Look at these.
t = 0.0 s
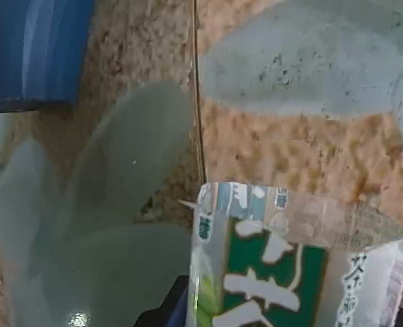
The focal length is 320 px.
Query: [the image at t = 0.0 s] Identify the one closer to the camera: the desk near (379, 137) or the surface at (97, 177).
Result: The desk near (379, 137).
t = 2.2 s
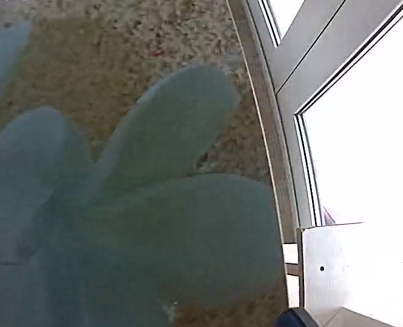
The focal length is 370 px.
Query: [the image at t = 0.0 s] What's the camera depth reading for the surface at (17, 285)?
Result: 8.0 inches.
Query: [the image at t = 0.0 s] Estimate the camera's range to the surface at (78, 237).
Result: 6.9 inches.
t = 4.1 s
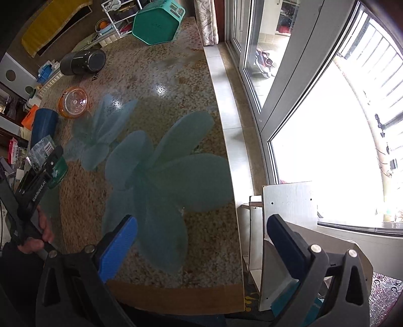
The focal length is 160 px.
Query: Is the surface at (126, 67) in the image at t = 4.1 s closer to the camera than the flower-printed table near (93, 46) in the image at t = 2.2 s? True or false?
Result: False.
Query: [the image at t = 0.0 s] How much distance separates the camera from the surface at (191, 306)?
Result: 3.1 inches.
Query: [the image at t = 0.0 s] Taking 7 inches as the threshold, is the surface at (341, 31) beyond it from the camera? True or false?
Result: False.
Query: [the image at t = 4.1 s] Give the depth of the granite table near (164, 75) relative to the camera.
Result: 9.0 inches.
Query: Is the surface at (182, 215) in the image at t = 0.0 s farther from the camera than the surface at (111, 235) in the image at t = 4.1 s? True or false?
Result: True.
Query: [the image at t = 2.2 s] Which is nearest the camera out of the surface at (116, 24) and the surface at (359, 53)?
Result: The surface at (116, 24).
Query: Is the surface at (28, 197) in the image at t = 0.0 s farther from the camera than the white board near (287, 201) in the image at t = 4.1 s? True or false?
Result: False.
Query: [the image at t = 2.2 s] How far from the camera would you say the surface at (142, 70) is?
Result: 8.2 inches.
